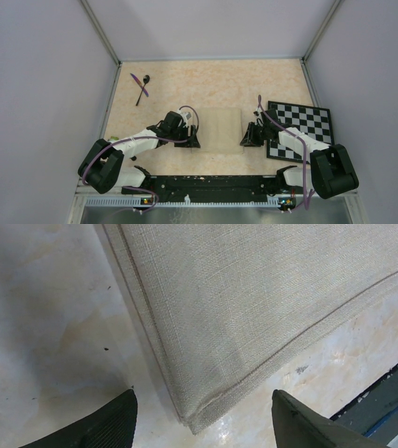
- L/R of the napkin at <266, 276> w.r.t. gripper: right
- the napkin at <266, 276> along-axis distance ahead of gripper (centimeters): 6.2
